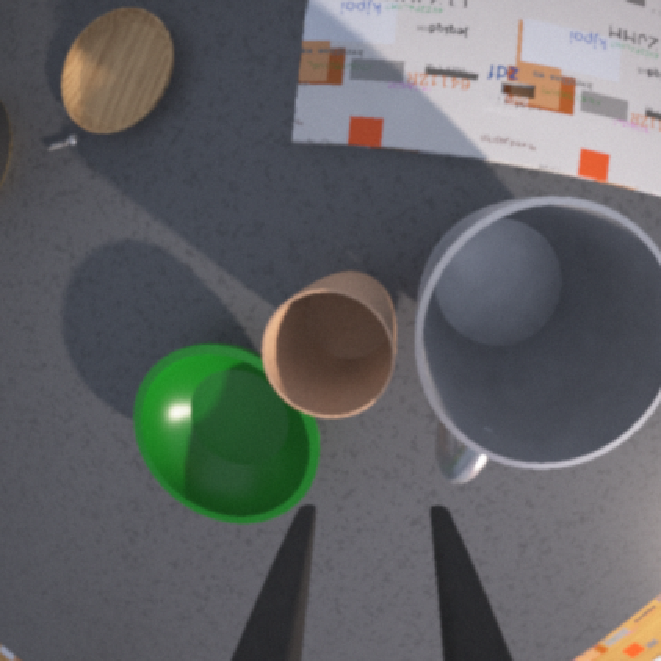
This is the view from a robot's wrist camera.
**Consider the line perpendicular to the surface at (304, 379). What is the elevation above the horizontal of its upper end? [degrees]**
2 deg.

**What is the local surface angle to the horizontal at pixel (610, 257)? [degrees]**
87 deg.

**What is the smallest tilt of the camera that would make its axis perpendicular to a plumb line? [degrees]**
73 deg.

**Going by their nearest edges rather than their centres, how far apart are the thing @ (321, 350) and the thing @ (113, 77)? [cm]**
11.7 cm.

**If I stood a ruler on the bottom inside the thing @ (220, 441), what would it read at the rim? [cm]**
2.5 cm.

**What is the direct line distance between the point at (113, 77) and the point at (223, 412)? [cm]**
18.3 cm.

